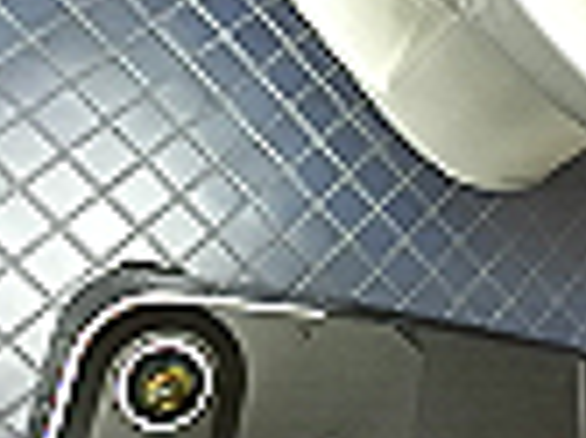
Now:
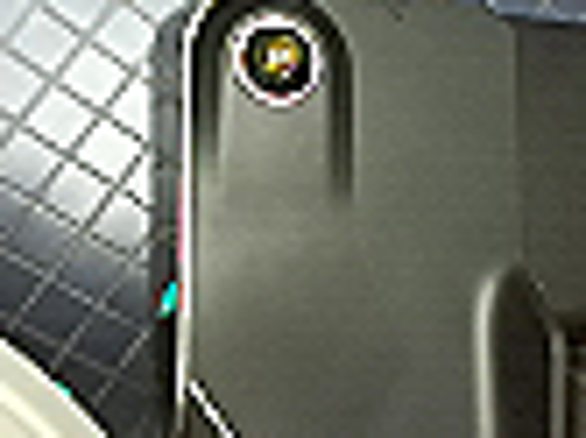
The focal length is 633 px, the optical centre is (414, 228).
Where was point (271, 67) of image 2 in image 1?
[154, 397]
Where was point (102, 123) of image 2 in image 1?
[3, 349]
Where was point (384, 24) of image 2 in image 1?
[291, 342]
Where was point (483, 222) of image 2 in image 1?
out of view
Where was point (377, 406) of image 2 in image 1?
out of view
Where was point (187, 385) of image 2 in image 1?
out of view
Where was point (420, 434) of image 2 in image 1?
out of view
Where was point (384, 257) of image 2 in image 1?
out of view
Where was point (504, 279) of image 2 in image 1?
out of view
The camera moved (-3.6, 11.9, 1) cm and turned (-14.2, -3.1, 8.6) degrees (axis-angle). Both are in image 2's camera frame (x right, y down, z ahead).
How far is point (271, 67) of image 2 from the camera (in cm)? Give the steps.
In image 1: (154, 397)
Lens distortion: small
Without the rotation = (154, 397) rotated by (14.2, 3.1, -8.6) degrees = (218, 267)
Parallax in y = 267 − 67 = 200 px
Pixels from centre = 267 − 228 = 39 px
Depth = (focal length × move down − pixels from centre × move ahead) / parallax = (633 × 11.9 − 39 × 1) / 200 = (7532.7 − 39) / 200 = 7493.7 / 200 = 37.5 cm
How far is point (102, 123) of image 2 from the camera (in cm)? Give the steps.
In image 1: (3, 349)
Lens distortion: small
Without the rotation = (3, 349) rotated by (14.2, 3.1, -8.6) degrees = (70, 244)
Parallax in y = 244 − 123 = 121 px
Pixels from centre = 244 − 228 = 16 px
Depth = (focal length × move down − pixels from centre × move ahead) / parallax = (633 × 11.9 − 16 × 1) / 121 = (7532.7 − 16) / 121 = 7516.7 / 121 = 62.1 cm
